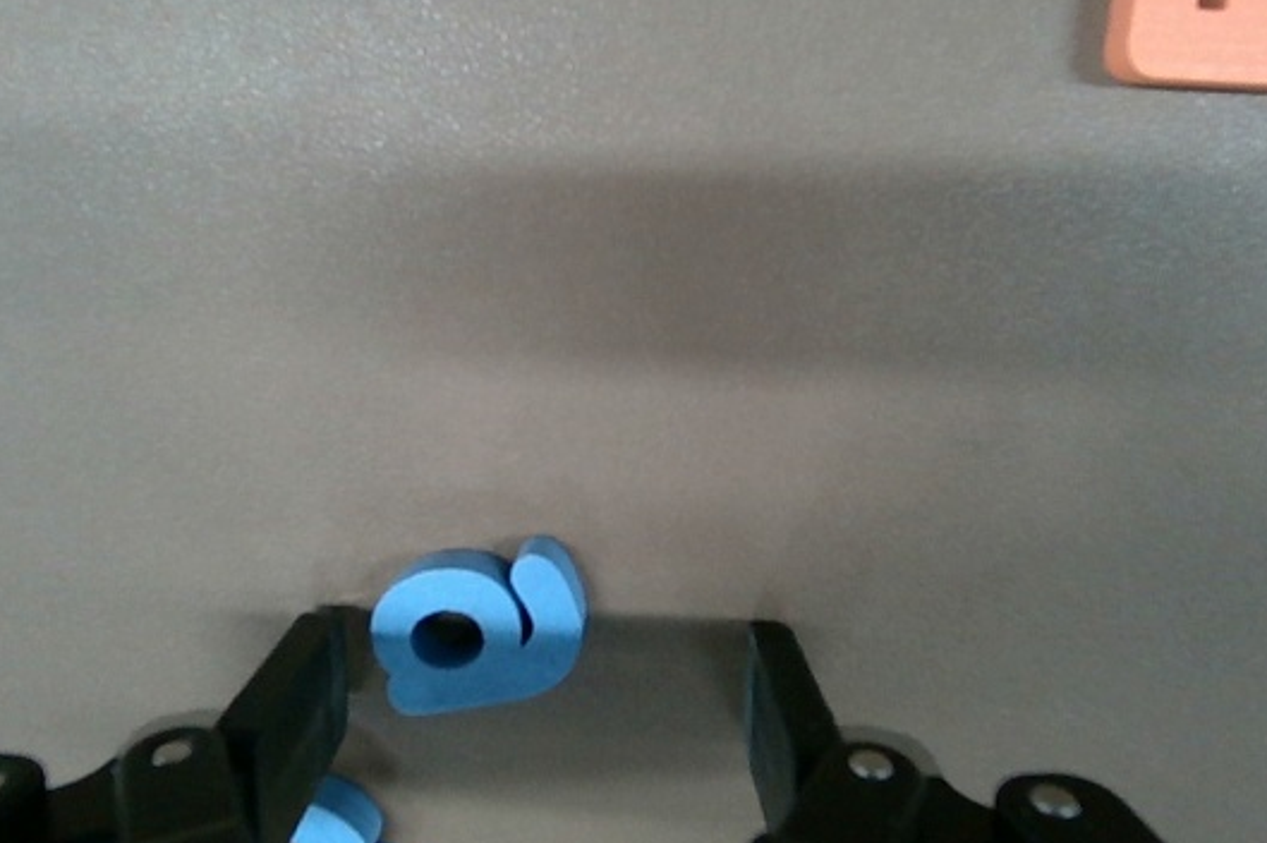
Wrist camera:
(1) What's the grasp width for the blue letter (centimetres)? Tell me briefly.
Solution: The true width of the blue letter is 2.4 centimetres.
(2) How much does the blue letter measure along its longest side (centimetres)? Tell me briefly.
Solution: The length of the blue letter is about 3.5 centimetres.
(3) What's the distance to the blue letter from the camera position (centimetres)? Answer in a sentence.
Solution: The camera's distance to the blue letter comes out to 14.4 centimetres.
